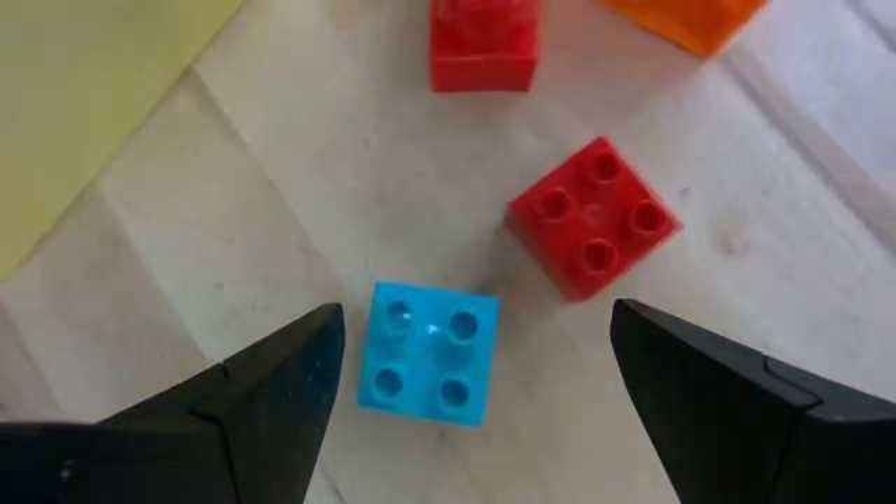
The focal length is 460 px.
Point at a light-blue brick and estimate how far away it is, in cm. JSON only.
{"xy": [423, 352], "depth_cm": 11.0}
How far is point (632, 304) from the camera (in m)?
0.10
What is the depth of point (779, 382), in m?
0.07
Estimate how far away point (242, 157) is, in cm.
14.3
